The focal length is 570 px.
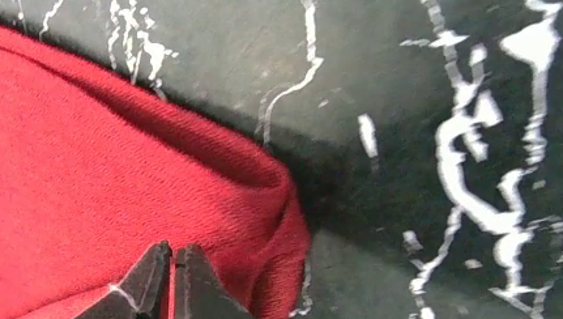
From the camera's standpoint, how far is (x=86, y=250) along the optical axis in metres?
0.225

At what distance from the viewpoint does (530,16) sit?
10.8cm

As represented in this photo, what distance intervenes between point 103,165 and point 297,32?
0.292ft

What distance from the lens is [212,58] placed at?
151 mm

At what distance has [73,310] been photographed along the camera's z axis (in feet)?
0.795

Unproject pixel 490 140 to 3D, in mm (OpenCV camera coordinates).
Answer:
(41, -4, 121)

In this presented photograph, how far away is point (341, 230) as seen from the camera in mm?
152

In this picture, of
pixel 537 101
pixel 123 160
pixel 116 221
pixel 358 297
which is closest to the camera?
pixel 537 101

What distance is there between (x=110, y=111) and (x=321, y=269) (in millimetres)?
80

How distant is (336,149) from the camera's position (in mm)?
142

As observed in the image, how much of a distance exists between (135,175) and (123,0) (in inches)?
2.16

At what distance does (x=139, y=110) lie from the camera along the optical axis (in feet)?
0.550

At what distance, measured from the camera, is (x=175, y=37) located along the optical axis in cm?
15.5

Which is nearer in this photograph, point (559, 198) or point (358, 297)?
point (559, 198)

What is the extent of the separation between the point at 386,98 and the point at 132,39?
7.9 cm

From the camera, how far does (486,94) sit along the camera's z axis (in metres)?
0.118

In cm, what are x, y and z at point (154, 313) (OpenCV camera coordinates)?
(-2.5, 3.0, 10.9)

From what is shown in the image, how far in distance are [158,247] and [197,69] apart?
5.0 centimetres

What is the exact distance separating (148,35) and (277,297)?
85mm

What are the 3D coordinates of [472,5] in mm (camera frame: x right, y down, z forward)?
(35, -28, 112)

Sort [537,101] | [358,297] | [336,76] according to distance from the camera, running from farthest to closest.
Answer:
[358,297], [336,76], [537,101]

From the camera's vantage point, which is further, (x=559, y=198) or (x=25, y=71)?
(x=25, y=71)
